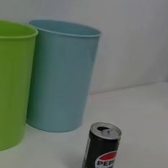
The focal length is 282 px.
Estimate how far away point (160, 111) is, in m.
0.79
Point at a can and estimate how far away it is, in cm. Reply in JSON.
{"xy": [101, 155], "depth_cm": 42.6}
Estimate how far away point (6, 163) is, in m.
0.49
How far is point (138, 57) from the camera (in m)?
0.91
